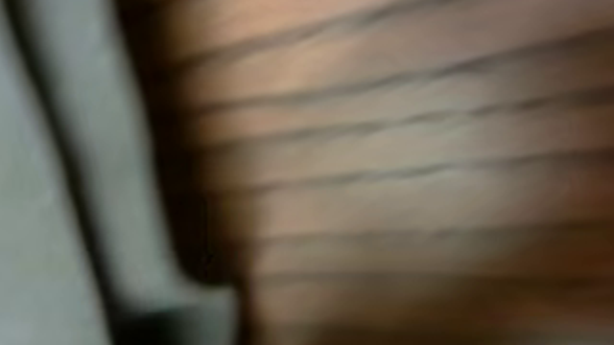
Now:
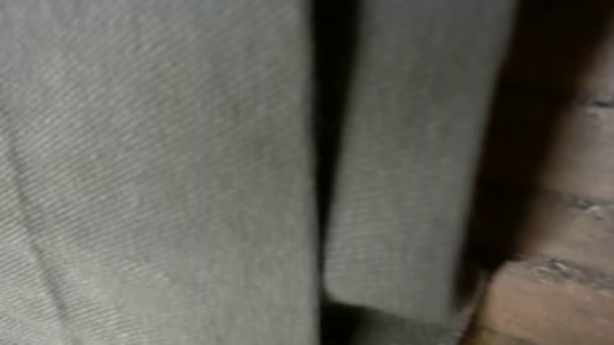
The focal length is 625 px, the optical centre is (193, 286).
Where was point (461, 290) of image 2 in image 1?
[241, 296]
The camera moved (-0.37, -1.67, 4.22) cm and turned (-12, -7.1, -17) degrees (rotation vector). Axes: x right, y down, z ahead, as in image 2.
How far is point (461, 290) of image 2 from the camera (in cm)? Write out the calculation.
In image 1: (241, 296)
Lens distortion: small
With the camera's turn undone = (241, 296) rotated by (12, 7.1, 17) degrees = (335, 190)
Parallax in x = 335 - 461 = -126 px
Pixels from centre = 335 - 193 = 142 px
Depth = (focal length * move right - pixels from centre * move ahead) / parallax = (625 * (-0.37) - 142 * 4.22) / (-126) = (-231.25 - 599.24) / (-126) = -830.49 / (-126) = 6.6 cm
